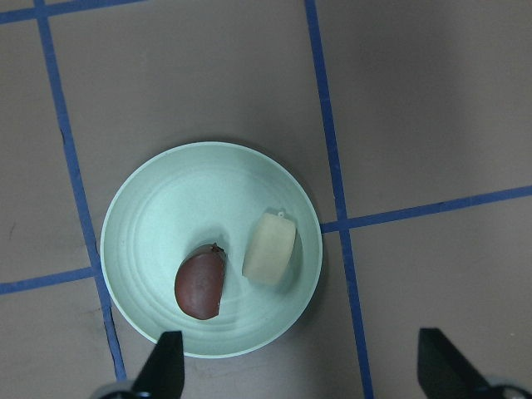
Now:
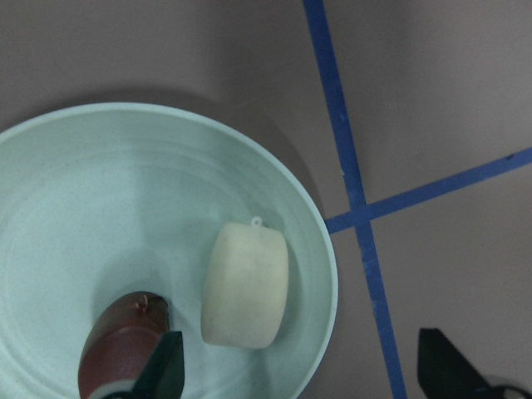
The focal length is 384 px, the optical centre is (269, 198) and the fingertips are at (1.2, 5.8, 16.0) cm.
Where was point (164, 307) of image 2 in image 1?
[224, 254]
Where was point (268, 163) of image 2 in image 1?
[291, 183]
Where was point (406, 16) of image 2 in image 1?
[379, 114]
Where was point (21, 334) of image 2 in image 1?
[144, 260]
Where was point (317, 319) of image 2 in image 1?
[308, 278]
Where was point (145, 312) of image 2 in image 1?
[215, 251]
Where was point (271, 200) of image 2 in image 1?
[291, 205]
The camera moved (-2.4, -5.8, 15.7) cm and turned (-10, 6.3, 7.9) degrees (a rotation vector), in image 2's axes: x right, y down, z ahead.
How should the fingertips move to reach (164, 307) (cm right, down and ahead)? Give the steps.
Same point in image 1: (224, 254)
Lens distortion: small
Corrected for the turn = (224, 254) rotated by (10, -6.3, -7.9) degrees = (185, 196)
Parallax in y = 196 - 307 = -111 px
Pixels from centre = 196 - 198 = -2 px
Depth = (focal length × move down - pixels from centre × move ahead) / parallax = (384 × (-5.8) - (-2) × 15.7) / (-111) = (-2227.2 - (-31.4)) / (-111) = -2195.8 / (-111) = 19.8 cm
Right of the camera = (x - centre x) × depth / focal length = (164 - 269) × 19.8 / 384 = -5.4 cm
Down from the camera = (y - centre y) × depth / focal length = (307 - 198) × 19.8 / 384 = 5.6 cm
From the fingertips = (right, down, depth) - fingertips = (-5.4, 5.6, 19.8) - (1.2, 5.8, 16.0) = (-6.6, -0.2, 3.8) cm
Would closing now pinch that exact spot? no
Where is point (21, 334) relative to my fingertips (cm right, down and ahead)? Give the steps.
Same point in image 1: (144, 260)
Lens distortion: small
Corrected for the turn = (144, 260) rotated by (10, -6.3, -7.9) degrees = (104, 214)
Parallax in y = 214 - 334 = -120 px
Pixels from centre = 214 - 198 = 16 px
Depth = (focal length × move down - pixels from centre × move ahead) / parallax = (384 × (-5.8) - 16 × 15.7) / (-120) = (-2227.2 - 251.2) / (-120) = -2478.4 / (-120) = 20.7 cm
Right of the camera = (x - centre x) × depth / focal length = (21 - 269) × 20.7 / 384 = -13.4 cm
Down from the camera = (y - centre y) × depth / focal length = (334 - 198) × 20.7 / 384 = 7.3 cm
From the fingertips = (right, down, depth) - fingertips = (-13.4, 7.3, 20.7) - (1.2, 5.8, 16.0) = (-14.6, 1.5, 4.7) cm
Would closing now pinch that exact spot? no
